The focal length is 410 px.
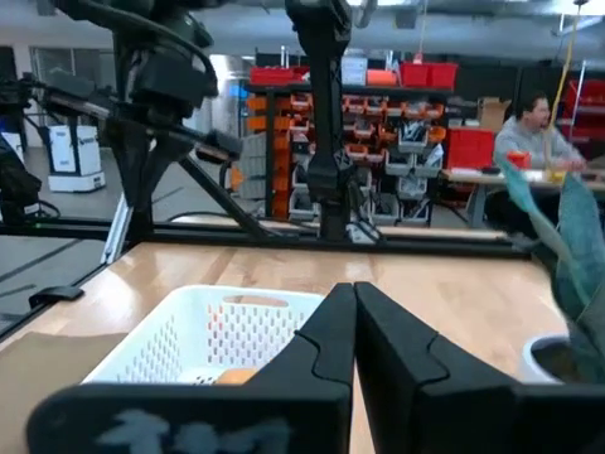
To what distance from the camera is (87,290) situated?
20.94 inches

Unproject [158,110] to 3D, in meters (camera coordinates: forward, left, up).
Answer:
(0.371, 0.130, 0.105)

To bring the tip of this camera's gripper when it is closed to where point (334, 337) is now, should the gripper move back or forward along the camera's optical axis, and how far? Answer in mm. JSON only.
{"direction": "back", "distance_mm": 37}

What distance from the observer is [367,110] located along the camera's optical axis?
2.015m

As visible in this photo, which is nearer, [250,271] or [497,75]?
[250,271]

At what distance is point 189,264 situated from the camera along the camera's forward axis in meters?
0.640

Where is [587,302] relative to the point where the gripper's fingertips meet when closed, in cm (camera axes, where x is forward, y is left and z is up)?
(15.3, -17.5, -3.0)

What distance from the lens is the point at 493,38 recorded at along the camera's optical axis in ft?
12.538

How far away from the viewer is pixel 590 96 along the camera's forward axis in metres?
3.449

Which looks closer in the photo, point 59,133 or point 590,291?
point 590,291

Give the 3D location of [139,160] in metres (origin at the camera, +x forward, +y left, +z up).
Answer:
(0.375, 0.149, 0.060)

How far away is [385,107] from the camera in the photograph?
198.8cm

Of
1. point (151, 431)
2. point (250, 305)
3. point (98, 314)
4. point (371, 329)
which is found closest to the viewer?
point (151, 431)

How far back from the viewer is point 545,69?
353.1 cm

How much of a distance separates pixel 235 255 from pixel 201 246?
0.074 metres

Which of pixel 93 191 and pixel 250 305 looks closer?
pixel 250 305

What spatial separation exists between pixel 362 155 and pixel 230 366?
71.62 inches

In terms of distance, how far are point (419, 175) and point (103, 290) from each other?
1.742m

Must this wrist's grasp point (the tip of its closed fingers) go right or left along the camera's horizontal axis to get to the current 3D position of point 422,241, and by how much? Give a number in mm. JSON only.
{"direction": "right", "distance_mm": 207}

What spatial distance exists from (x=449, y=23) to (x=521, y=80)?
88.4cm

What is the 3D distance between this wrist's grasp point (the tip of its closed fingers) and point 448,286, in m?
0.537

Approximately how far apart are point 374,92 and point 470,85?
205.9cm

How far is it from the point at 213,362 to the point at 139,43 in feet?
0.983

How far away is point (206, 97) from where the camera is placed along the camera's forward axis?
382 millimetres

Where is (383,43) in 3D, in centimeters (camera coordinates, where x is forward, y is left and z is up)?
(396.9, -79.5, 179.2)

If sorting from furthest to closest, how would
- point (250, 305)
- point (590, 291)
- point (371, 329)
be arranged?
point (250, 305) → point (590, 291) → point (371, 329)

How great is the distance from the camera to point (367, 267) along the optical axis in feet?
2.160
